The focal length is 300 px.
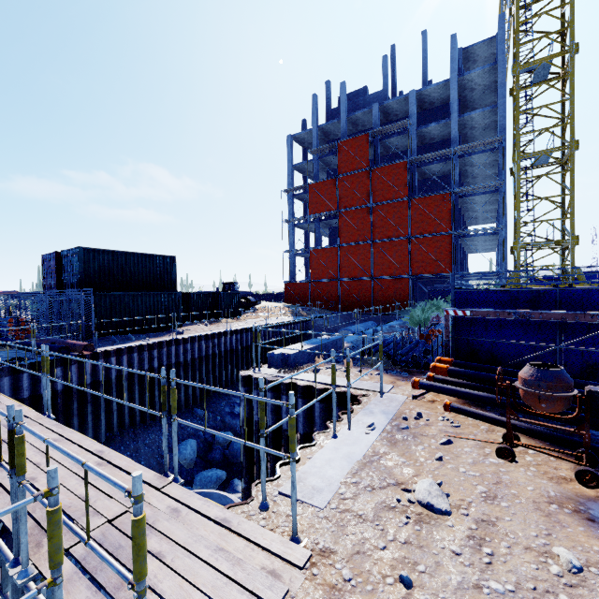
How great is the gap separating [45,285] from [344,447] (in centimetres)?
2322

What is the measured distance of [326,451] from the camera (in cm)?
439

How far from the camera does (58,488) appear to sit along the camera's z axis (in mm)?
1671

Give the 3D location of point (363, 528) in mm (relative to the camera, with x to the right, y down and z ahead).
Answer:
(633, 2259, 2957)

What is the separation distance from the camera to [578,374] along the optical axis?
5629mm

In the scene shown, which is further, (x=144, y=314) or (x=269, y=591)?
(x=144, y=314)

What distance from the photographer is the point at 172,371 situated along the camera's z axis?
3744mm

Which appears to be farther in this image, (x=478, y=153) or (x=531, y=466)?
(x=478, y=153)

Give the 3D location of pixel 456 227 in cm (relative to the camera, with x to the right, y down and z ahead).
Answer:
(1583, -723, 3025)

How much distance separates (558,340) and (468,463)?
3.60 meters

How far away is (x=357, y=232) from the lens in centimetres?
3375

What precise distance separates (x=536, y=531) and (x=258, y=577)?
2.65m

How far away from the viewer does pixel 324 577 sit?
97.4 inches

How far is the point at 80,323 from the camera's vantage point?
13484 mm

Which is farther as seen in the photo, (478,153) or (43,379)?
(478,153)

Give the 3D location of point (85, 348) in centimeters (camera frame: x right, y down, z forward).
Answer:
(-914, 210, 1280)

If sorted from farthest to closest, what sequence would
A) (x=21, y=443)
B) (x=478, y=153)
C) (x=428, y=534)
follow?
(x=478, y=153) > (x=428, y=534) > (x=21, y=443)

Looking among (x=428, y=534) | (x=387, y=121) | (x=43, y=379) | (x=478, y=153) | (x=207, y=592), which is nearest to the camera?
(x=207, y=592)

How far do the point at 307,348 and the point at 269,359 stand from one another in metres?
1.37

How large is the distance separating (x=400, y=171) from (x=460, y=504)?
33085mm

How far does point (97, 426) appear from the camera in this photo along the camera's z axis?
12938 mm

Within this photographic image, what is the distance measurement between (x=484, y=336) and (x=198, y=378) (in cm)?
1515

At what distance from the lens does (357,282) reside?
34000mm
